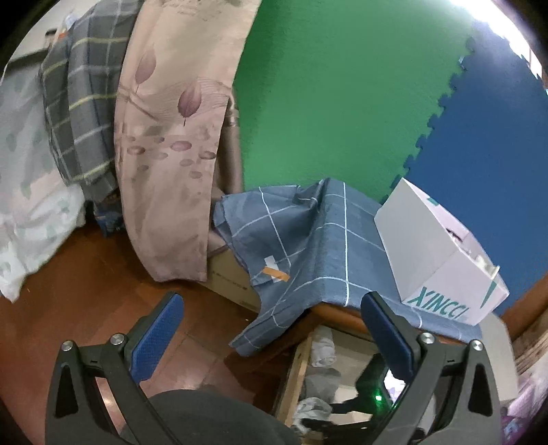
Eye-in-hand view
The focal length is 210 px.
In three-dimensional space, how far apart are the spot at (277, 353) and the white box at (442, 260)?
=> 13.8 in.
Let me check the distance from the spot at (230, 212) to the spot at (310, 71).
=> 18.3 in.
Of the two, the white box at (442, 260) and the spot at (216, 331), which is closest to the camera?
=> The white box at (442, 260).
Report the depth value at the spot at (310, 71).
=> 18.2 in.
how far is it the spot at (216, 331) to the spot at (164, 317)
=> 23.4 in.
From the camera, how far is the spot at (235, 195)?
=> 22.0 in.
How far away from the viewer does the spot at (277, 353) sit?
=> 15.2 in.
